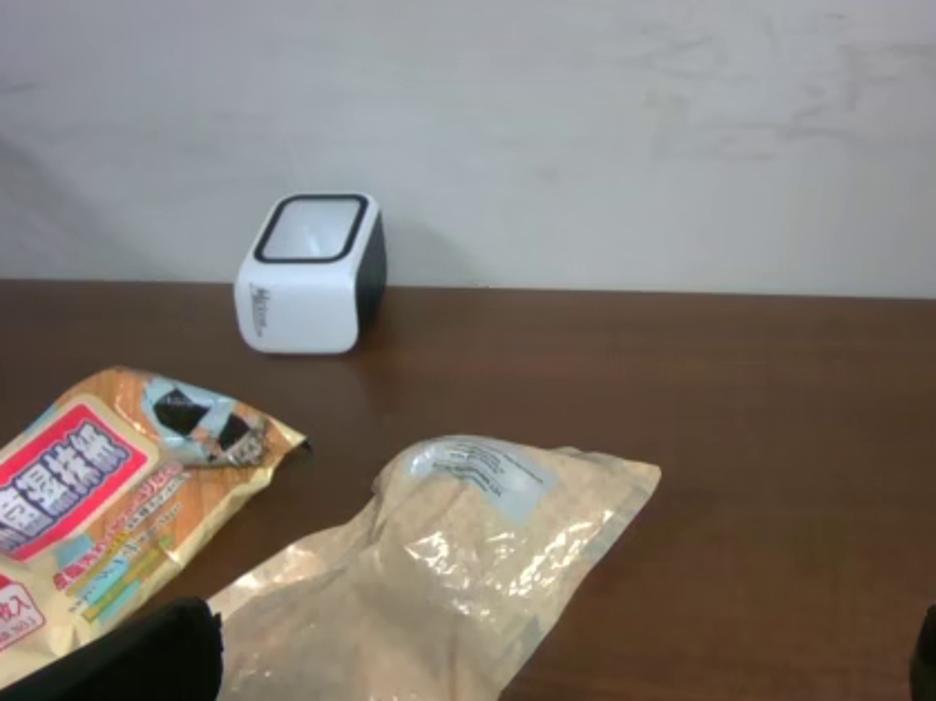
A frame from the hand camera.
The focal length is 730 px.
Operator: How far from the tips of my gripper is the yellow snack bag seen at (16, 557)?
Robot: 312 mm, roughly.
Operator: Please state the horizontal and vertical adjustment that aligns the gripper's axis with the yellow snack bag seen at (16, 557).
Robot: It's 231 mm left and 125 mm down in the gripper's frame.
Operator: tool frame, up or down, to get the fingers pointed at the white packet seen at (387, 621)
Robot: In the gripper's frame, the vertical direction toward the white packet seen at (387, 621) is down.
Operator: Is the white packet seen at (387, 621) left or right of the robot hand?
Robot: Left, I think.
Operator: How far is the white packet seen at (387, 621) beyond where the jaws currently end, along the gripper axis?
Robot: The white packet seen at (387, 621): 148 mm.
